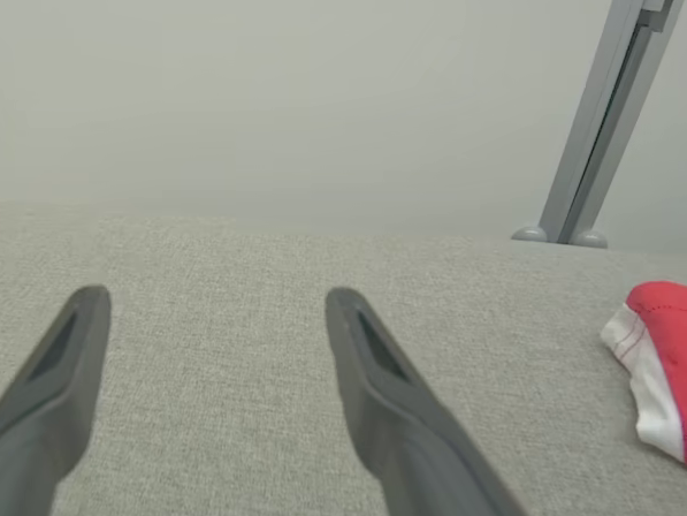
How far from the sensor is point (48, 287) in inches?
11.81

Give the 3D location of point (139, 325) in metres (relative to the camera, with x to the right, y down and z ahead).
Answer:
(-0.104, 0.035, 0.278)

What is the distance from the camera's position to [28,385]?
2.85 inches

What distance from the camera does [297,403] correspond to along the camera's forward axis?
9.60 inches

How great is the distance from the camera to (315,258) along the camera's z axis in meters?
0.361

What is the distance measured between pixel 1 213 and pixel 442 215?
504mm

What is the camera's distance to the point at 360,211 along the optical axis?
72.7 centimetres

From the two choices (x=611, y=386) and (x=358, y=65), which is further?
(x=358, y=65)

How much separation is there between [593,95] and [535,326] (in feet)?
1.413

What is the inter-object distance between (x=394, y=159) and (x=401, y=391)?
62.6 centimetres

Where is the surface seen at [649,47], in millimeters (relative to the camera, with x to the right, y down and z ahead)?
(307, -213, 635)

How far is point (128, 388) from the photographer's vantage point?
237 mm

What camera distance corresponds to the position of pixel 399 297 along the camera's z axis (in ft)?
1.074

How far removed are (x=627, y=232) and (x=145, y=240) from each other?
60.5 cm

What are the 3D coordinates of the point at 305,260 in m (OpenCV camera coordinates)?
(-0.024, 0.002, 0.357)

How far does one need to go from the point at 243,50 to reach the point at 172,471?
1.718ft

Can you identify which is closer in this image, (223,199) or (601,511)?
(601,511)

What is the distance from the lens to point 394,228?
733mm

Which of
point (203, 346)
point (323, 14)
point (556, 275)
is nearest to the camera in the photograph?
point (203, 346)

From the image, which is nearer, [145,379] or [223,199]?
[145,379]

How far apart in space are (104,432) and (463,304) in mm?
202

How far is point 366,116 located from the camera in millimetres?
663

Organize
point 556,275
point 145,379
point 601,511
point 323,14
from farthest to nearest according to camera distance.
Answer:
point 323,14, point 556,275, point 145,379, point 601,511
